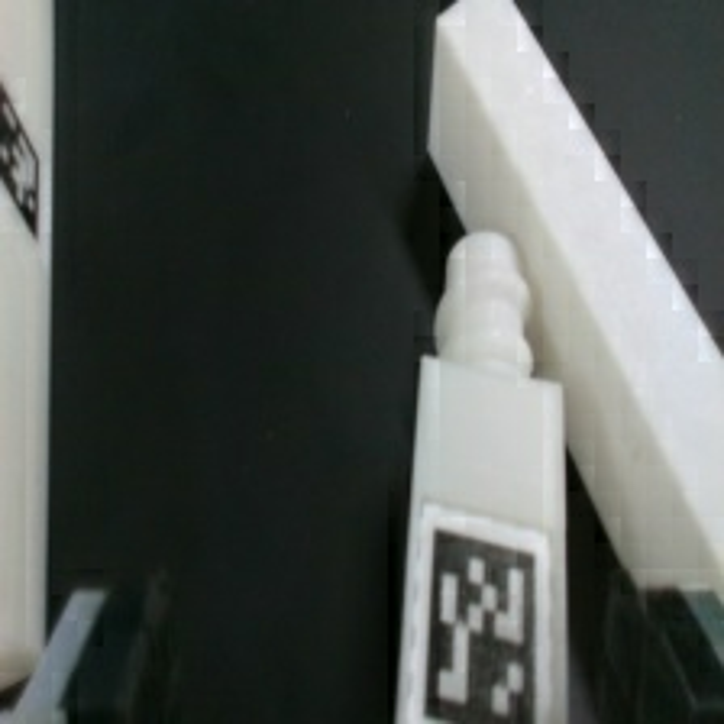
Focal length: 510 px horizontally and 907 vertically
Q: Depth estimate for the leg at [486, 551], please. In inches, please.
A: 3.9
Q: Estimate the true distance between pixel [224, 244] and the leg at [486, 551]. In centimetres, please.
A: 9.8
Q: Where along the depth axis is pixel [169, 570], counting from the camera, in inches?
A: 5.1
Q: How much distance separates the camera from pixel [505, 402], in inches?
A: 4.3
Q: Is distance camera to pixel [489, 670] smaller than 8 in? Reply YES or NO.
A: YES
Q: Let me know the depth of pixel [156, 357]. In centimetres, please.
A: 14.7
